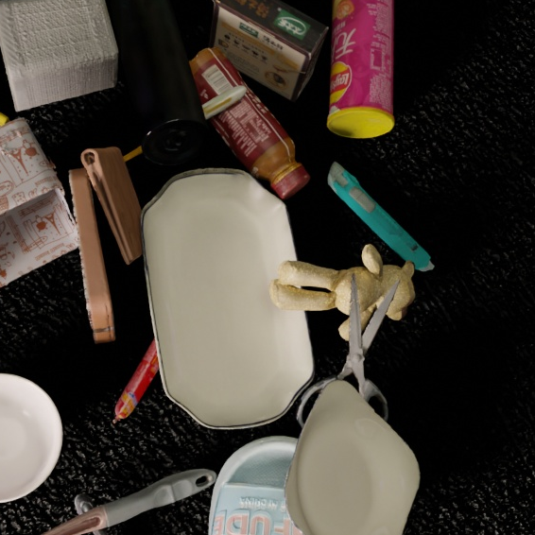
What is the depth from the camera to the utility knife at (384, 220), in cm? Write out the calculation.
Edges: (329, 169), (429, 271)
True size across the view ≈ 15.4 cm
Size in pixels = sqrt((429 - 329)^2 + (271 - 169)^2) = 143 px
Focal length ≈ 870 px
Distance from the camera = focal length * true size / size in pixels = 870 * 15.4 / 143 = 93.7 cm
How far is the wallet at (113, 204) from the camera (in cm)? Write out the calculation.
Edges: (93, 148), (139, 257)
True size across the view ≈ 11.6 cm
Size in pixels = sqrt((139 - 93)^2 + (257 - 148)^2) = 118 px
Distance from the camera = focal length * true size / size in pixels = 870 * 11.6 / 118 = 85.5 cm
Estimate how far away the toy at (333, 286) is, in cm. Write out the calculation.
Edges: (278, 266), (414, 298)
True size across the view ≈ 14.1 cm
Size in pixels = sqrt((414 - 278)^2 + (298 - 266)^2) = 140 px
Distance from the camera = focal length * true size / size in pixels = 870 * 14.1 / 140 = 87.6 cm
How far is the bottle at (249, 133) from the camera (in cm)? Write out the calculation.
Edges: (191, 58), (298, 191)
True size across the view ≈ 18.0 cm
Size in pixels = sqrt((298 - 191)^2 + (191 - 58)^2) = 171 px
Distance from the camera = focal length * true size / size in pixels = 870 * 18.0 / 171 = 91.6 cm
